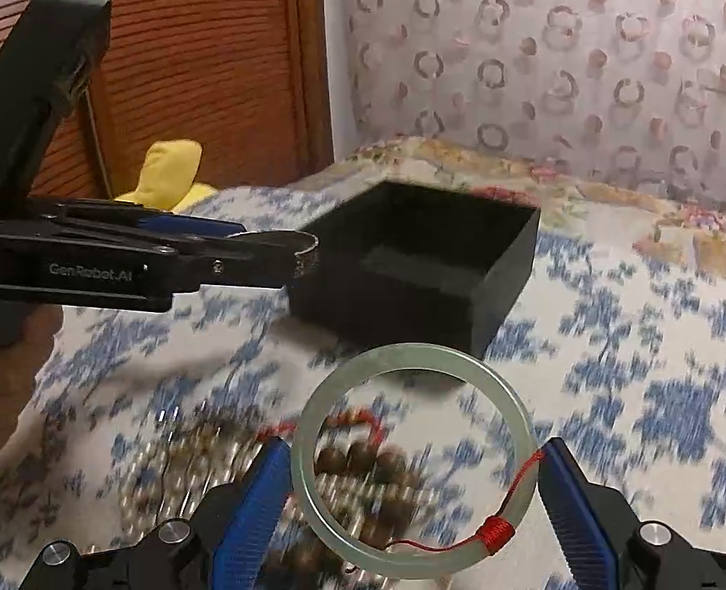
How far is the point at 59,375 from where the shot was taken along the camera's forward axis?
0.268m

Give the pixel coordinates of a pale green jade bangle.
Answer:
[417,566]

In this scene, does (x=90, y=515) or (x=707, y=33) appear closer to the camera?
(x=90, y=515)

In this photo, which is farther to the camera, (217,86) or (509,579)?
(217,86)

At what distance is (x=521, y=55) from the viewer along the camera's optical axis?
1.718 metres

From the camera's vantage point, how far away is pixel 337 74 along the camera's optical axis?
7.147 ft

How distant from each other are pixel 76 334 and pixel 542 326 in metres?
0.360

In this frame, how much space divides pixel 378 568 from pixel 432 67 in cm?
224.4

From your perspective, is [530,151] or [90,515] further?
[530,151]

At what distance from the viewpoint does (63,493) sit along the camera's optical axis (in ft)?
0.602

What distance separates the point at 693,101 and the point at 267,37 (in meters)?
1.737

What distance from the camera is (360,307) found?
9.66 inches

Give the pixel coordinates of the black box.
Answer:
(417, 276)

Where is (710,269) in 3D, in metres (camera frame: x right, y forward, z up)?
(0.818, 0.797, 0.082)

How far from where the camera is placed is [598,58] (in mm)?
1539

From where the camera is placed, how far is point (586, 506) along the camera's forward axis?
75 mm

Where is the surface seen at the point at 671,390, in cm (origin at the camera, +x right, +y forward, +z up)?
(17.7, 20.3, -5.2)

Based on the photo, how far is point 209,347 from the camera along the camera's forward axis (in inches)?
10.90

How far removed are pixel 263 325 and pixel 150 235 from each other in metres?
0.158
